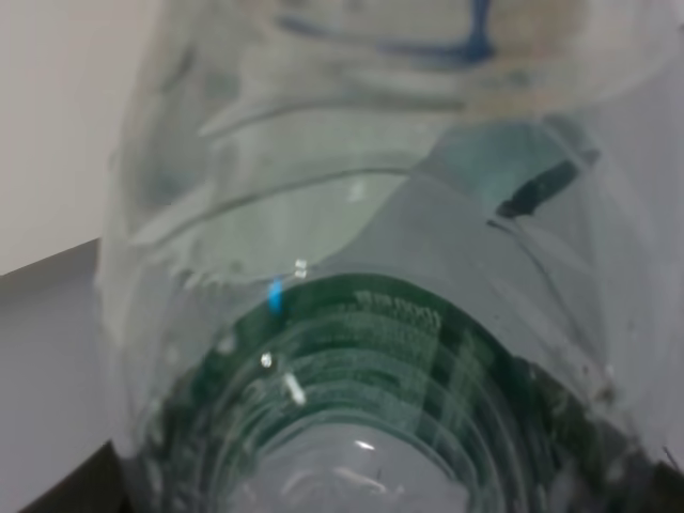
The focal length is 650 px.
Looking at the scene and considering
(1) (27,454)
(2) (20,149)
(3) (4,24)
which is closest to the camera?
(3) (4,24)

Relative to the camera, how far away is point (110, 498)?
8.9 cm

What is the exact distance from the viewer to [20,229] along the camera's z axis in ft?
1.004

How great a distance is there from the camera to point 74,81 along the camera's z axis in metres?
0.246

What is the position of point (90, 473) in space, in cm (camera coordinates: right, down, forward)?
(-3.3, 2.8, 8.6)

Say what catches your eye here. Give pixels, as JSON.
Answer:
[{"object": "bottle", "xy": [353, 322]}]

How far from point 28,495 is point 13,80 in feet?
0.607

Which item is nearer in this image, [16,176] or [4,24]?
[4,24]

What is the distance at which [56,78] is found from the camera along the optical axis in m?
0.237

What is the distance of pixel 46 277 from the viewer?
1.339 feet

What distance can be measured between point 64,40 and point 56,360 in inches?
9.03

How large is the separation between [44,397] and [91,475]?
33.3 centimetres

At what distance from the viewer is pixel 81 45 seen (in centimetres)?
23.7

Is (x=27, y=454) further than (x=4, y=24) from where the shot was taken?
Yes

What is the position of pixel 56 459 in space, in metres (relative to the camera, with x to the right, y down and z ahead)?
(-0.038, 0.026, 0.086)

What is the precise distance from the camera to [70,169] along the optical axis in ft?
0.961

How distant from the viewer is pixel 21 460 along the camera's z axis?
1.186 feet
